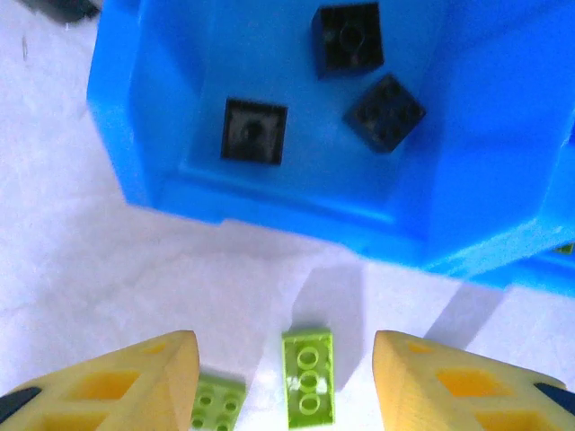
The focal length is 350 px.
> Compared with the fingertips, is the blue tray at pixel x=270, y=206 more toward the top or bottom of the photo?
top
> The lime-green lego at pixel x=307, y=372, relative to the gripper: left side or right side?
right
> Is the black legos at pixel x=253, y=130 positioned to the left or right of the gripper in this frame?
left
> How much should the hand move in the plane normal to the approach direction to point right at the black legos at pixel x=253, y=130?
left by 1.5 cm and up by 3.2 cm
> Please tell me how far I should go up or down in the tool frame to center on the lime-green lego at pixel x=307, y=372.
down by 11.4 cm
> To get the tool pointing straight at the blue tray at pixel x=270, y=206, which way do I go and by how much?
left by 0.6 cm and up by 0.5 cm
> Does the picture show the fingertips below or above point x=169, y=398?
above
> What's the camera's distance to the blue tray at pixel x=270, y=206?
16.2 cm
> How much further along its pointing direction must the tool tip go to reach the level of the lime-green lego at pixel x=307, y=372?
8.9 cm
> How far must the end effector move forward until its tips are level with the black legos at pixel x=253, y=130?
11.7 cm
